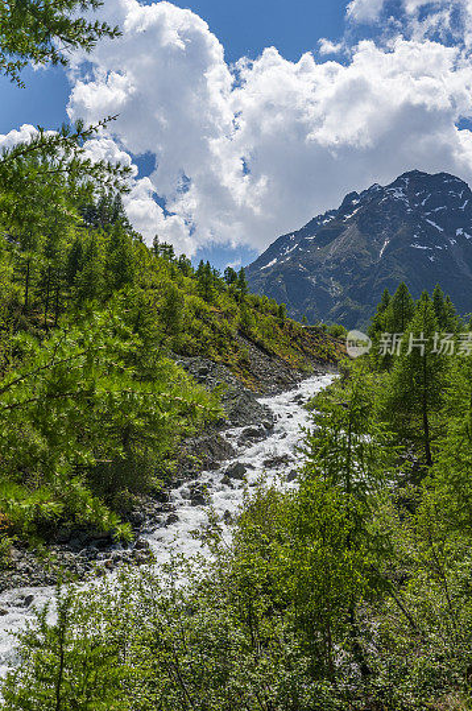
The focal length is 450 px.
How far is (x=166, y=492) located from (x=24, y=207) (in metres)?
25.2

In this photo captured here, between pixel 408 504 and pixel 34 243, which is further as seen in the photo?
pixel 408 504

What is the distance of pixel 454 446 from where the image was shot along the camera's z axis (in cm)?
1409

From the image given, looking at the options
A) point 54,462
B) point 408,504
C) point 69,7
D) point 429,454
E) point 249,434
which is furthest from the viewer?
point 249,434

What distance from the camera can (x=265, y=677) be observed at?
8503mm

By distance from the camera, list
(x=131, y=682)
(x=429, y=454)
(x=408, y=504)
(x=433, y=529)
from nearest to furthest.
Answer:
(x=131, y=682) < (x=433, y=529) < (x=408, y=504) < (x=429, y=454)

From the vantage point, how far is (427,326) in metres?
34.2

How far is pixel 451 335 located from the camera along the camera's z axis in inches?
1457

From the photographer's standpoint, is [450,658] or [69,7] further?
[450,658]

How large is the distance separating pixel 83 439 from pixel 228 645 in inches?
319

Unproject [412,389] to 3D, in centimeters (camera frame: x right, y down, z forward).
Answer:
(1146, 222, 3075)

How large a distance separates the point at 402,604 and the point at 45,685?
9376 mm

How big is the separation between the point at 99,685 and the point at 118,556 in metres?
14.6

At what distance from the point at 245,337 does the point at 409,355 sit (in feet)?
143

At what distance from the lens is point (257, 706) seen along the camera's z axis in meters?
9.09

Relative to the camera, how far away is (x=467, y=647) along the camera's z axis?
964 centimetres

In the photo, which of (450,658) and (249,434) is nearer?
(450,658)

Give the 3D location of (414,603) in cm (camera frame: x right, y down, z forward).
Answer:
(428, 601, 1149)

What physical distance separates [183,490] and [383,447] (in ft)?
51.3

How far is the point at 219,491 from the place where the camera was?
2614cm

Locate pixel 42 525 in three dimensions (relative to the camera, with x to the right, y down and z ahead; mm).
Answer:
(-8824, 7700, 20016)

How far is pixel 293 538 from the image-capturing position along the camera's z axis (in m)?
10.6

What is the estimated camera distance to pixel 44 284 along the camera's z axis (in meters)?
39.6
